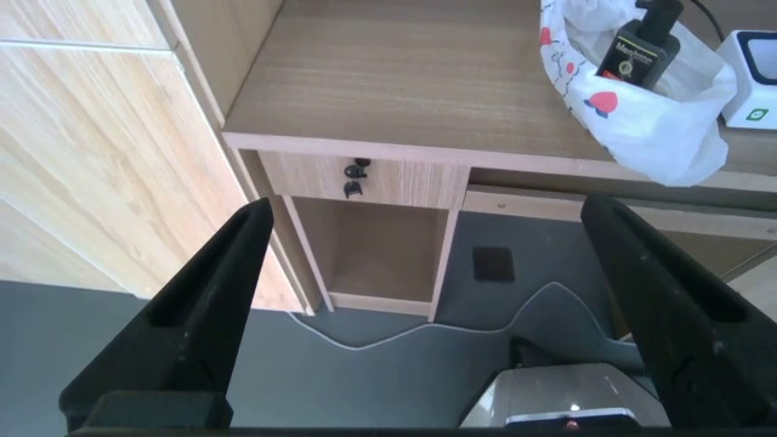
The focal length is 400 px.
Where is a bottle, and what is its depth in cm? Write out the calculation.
Position in the image: (644, 50)
Edges: (621, 28), (674, 57)
Size in the image = √((674 - 621)² + (57 - 28)²) = 60 px
True size ≈ 6.5 cm
Depth = focal length · true size / size in the image = 400 · 6.5 / 60 = 43.3 cm
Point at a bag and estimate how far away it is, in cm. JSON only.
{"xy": [653, 126], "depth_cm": 39.9}
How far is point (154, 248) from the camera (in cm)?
79.6
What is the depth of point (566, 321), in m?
1.078
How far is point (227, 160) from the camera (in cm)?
53.9
